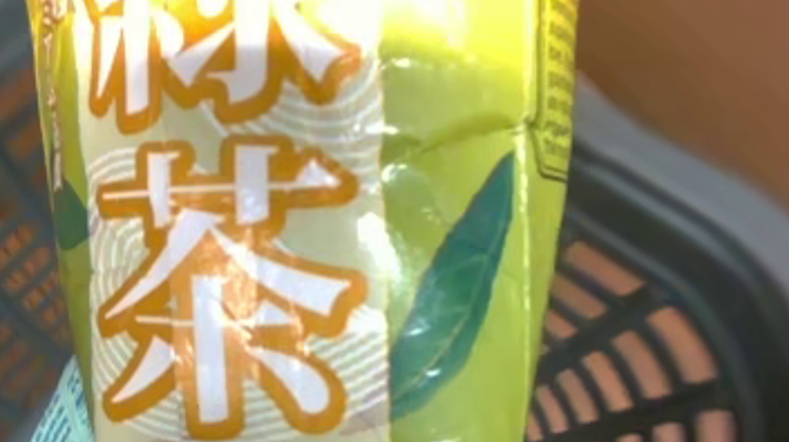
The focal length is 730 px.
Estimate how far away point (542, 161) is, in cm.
6.8
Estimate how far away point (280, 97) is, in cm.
6.5
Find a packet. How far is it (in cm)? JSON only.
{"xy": [307, 7], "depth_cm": 6.4}
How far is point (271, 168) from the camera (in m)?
0.066
